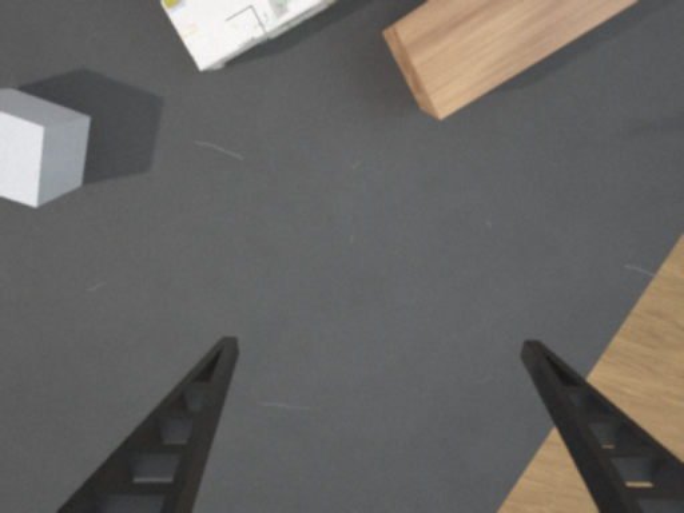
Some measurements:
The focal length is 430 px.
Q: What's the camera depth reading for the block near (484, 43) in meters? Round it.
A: Approx. 0.16 m
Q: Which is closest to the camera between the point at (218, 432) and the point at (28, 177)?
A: The point at (28, 177)
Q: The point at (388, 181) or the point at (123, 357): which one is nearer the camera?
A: The point at (388, 181)
